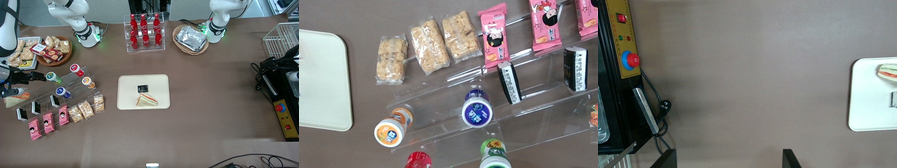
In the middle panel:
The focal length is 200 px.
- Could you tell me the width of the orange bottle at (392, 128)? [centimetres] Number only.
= 4.9
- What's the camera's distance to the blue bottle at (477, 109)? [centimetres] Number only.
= 35.4
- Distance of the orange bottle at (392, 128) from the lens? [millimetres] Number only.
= 376
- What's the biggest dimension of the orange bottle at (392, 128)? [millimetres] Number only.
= 95
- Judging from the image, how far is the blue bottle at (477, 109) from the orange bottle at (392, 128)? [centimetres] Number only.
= 16.4
